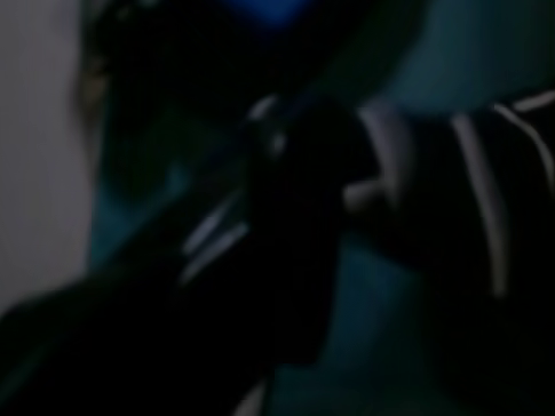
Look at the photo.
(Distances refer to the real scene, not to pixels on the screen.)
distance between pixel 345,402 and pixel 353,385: 0.6 centimetres
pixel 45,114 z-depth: 28.0 centimetres
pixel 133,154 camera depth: 26.4 centimetres
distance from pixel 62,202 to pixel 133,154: 3.2 centimetres
